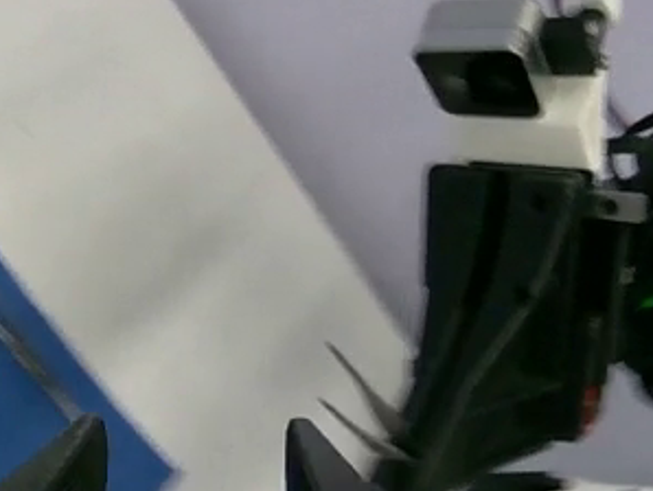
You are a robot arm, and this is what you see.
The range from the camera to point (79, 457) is 11.5 centimeters.
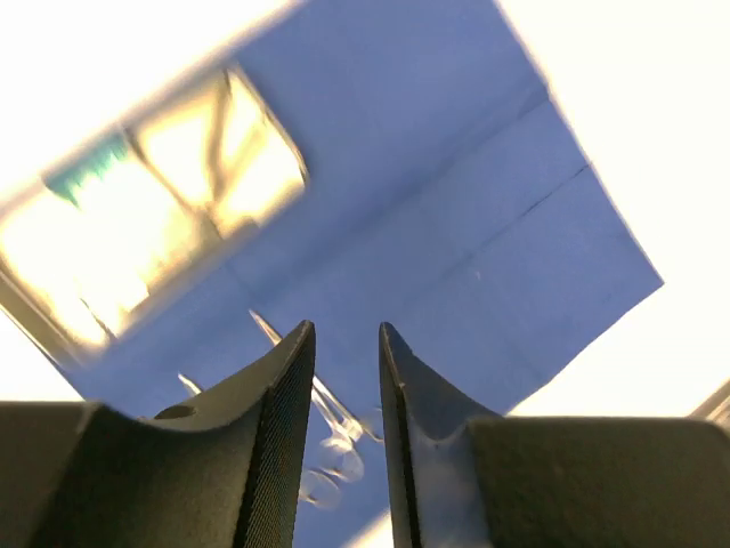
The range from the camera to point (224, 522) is 6.3 centimeters.
